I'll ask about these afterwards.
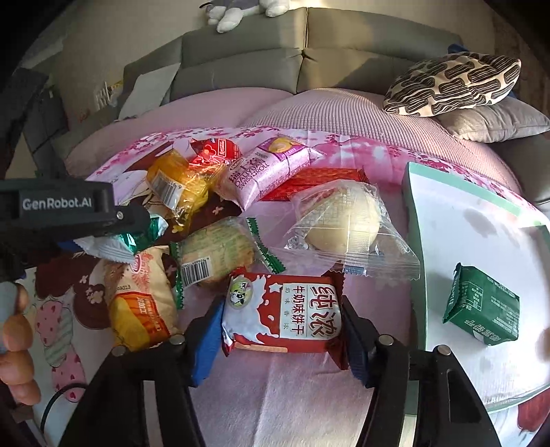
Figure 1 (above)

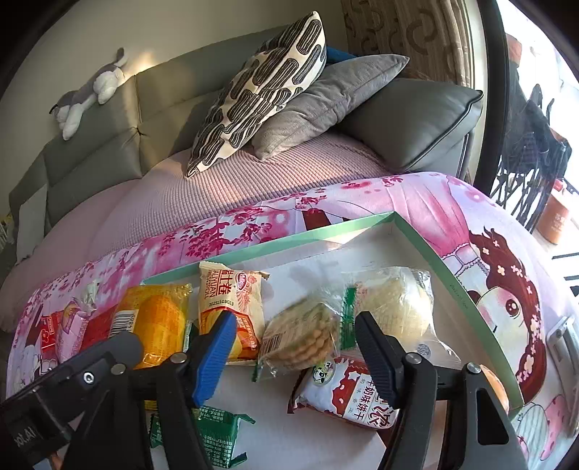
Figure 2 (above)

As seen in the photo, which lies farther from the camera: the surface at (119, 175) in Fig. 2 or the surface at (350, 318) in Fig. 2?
The surface at (119, 175) in Fig. 2
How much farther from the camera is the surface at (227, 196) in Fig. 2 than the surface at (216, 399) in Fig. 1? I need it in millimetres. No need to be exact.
272 millimetres
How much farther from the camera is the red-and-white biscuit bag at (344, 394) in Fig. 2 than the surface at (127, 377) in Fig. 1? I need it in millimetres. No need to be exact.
63 millimetres
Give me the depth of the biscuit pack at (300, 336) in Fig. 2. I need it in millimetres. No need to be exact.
129 millimetres
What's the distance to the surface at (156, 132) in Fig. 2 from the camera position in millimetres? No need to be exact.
668 millimetres
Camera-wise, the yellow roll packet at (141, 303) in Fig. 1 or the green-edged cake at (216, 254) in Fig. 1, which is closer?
The yellow roll packet
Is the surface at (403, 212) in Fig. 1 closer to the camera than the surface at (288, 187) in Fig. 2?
Yep
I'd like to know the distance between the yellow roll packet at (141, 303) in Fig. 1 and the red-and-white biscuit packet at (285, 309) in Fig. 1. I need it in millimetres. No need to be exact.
91 millimetres
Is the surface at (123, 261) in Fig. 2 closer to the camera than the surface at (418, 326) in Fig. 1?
Nope
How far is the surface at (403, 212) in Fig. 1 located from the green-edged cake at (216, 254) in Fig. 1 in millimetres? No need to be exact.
176 millimetres
